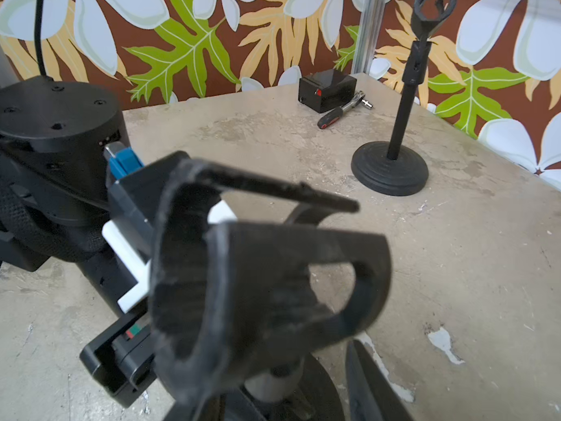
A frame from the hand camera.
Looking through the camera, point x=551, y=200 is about 15 inches away.
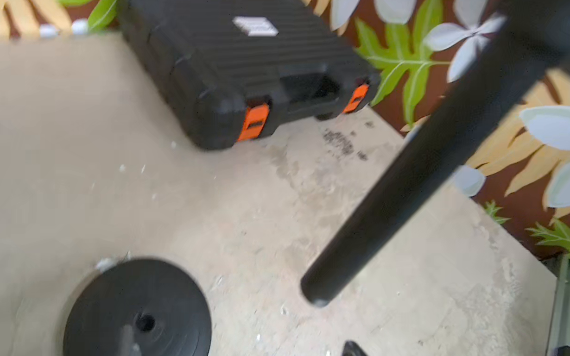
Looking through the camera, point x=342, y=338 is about 13 inches away.
